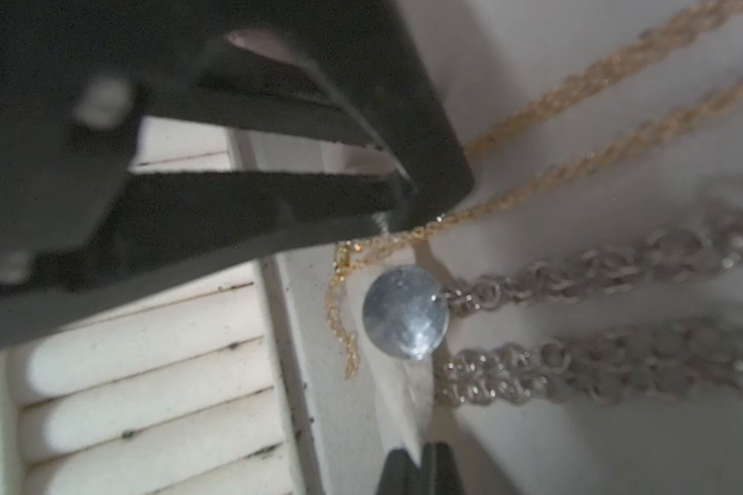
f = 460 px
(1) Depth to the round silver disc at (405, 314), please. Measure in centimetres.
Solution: ~9.5cm
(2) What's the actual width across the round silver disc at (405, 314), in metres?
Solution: ~0.018m
